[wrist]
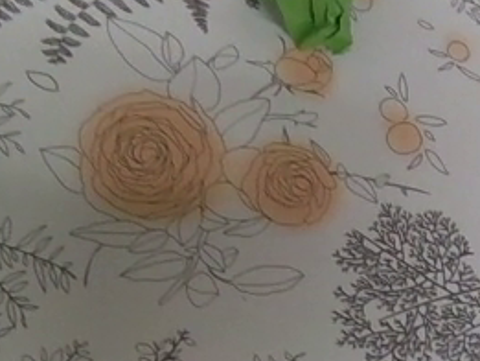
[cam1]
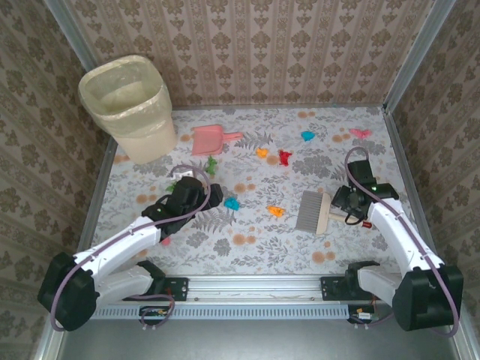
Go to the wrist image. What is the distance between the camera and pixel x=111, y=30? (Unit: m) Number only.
0.225
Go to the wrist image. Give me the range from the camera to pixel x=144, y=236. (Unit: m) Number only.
0.205
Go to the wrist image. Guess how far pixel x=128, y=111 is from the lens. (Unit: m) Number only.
0.217
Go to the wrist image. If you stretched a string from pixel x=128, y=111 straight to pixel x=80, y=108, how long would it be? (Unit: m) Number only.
0.013
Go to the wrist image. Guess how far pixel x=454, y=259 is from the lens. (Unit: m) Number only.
0.219
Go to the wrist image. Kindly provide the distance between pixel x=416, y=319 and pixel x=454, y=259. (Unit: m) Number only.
0.025
